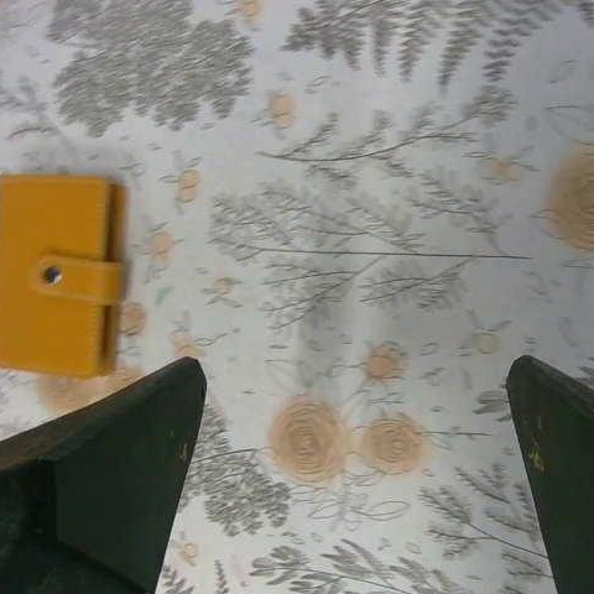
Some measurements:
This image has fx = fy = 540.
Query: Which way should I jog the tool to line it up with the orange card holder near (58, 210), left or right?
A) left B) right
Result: A
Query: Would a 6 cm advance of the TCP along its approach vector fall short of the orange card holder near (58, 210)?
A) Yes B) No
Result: A
